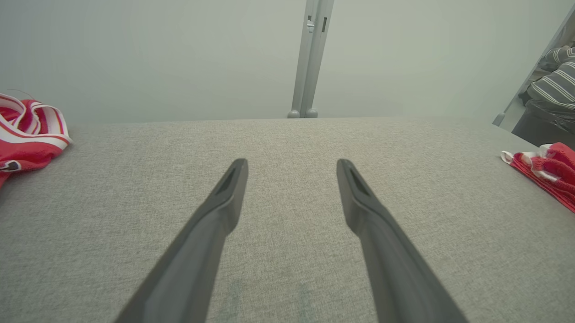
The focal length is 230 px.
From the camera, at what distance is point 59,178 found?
20.8 centimetres

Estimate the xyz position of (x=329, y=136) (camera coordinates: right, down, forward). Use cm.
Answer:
(6.4, -3.8, 33.9)

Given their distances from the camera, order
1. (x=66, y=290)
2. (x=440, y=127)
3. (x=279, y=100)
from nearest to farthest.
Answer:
1. (x=66, y=290)
2. (x=440, y=127)
3. (x=279, y=100)

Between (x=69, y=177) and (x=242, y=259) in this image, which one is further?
(x=69, y=177)

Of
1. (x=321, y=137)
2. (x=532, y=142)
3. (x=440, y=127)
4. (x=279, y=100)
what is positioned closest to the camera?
(x=321, y=137)

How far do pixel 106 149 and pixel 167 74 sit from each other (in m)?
0.362

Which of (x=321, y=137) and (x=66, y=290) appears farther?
(x=321, y=137)

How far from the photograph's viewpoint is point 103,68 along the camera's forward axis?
491 millimetres

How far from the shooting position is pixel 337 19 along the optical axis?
1.891ft

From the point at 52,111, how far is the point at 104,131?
0.059 metres

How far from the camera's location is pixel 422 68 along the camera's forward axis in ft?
2.435

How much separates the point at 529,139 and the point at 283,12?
1.226 meters

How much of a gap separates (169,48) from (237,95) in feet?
0.643

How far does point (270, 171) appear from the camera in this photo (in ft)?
0.822

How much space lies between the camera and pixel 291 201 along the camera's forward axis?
21.9 cm

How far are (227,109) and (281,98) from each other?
0.162 metres

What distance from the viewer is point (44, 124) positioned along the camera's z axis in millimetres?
250

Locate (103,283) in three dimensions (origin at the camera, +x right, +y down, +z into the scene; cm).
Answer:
(-12.2, 8.1, 14.4)

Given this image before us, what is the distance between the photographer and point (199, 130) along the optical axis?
0.315 meters

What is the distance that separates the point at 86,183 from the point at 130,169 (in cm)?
3.8

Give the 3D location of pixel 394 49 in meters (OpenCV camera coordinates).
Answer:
(0.327, -0.345, 0.670)

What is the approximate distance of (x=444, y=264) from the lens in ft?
0.619

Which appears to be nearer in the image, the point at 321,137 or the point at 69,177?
the point at 69,177
